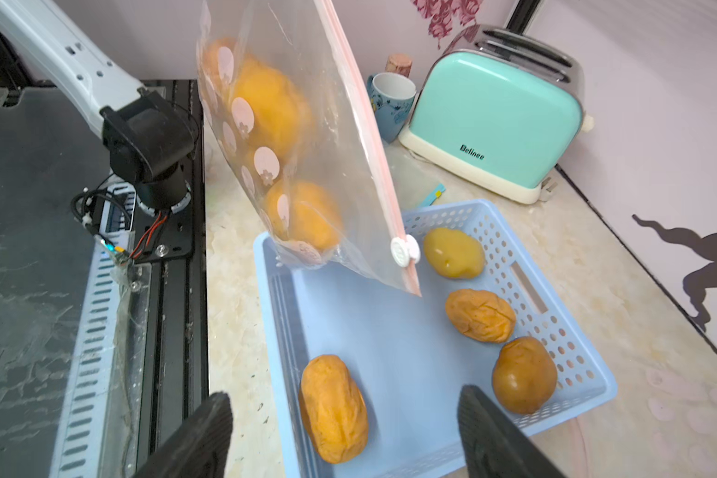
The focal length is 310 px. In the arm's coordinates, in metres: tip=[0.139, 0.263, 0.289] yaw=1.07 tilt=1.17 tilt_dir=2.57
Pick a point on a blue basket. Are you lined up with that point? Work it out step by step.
Blue basket: at (330, 311)
Where the gripper would land, going straight down: (304, 470)
Offset right in the picture: about 0.023 m
Offset up in the picture: about 0.163 m
Picture right, in the arm's axes = (cos(yaw), sin(yaw)) = (cos(1.07), sin(1.07)) = (0.480, 0.877)
Picture up, in the arm's axes = (-sin(yaw), cos(yaw)) = (-0.877, 0.480)
Move = offset right * picture right + offset up * picture up = 0.023 * (0.480, 0.877) + 0.163 * (-0.877, 0.480) = (-0.132, 0.098) m
Goal = tip + move = (0.139, 0.263) + (-0.132, 0.098) = (0.007, 0.361) m
Distance to move = sqrt((-0.132)^2 + 0.098^2) = 0.164 m
Lined up (within 0.02 m)? 0.164 >= 0.02, so no
